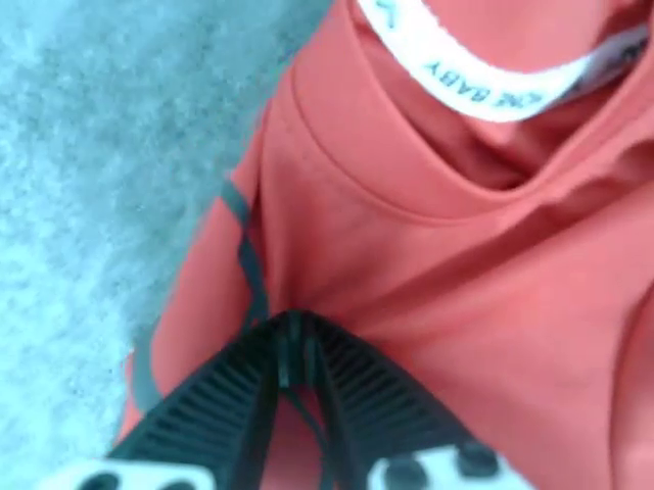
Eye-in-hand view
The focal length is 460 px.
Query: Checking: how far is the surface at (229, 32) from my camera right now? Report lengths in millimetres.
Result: 106 millimetres
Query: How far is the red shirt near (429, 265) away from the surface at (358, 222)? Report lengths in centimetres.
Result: 2.0 centimetres
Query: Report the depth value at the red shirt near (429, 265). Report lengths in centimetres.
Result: 11.1 centimetres
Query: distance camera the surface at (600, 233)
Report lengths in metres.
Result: 0.103 metres
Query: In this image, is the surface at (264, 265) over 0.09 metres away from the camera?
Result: yes
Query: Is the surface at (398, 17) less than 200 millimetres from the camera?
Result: yes
